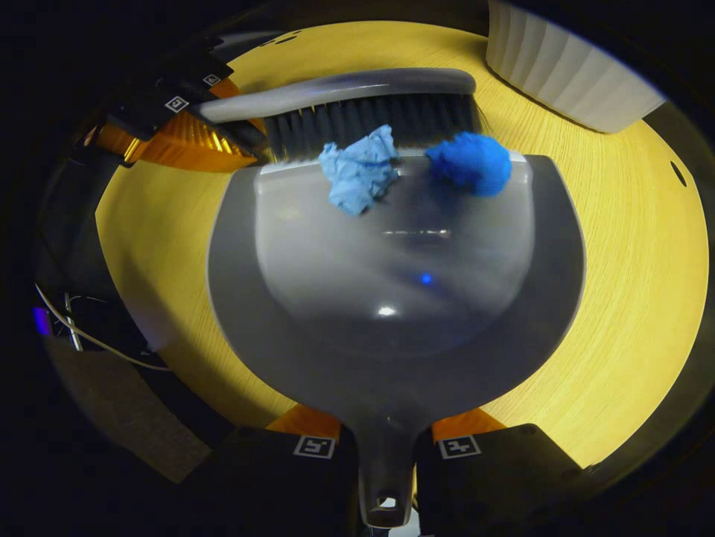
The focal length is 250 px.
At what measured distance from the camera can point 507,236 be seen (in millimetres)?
143

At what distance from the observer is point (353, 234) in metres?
0.16

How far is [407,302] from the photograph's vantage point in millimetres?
154

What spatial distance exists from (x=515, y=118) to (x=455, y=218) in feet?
0.53

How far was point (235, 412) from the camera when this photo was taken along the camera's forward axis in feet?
0.64

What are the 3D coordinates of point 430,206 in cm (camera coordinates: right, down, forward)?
(4.9, -4.8, 15.4)

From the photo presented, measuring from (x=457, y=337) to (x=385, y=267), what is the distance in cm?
7.3

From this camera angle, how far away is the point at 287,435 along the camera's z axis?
6.6 cm

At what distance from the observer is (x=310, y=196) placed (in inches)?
6.63

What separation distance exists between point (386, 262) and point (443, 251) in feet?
0.13

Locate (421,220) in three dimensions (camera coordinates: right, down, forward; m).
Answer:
(0.043, -0.038, 0.155)

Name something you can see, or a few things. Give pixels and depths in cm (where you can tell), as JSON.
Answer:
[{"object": "dustpan", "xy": [389, 298], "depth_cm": 15.6}, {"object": "deeper blue ball", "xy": [471, 162]}, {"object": "paler ball", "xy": [360, 175]}]

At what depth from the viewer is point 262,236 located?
174 mm

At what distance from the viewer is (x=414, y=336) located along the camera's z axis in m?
0.15

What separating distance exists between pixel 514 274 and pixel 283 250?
16.7cm
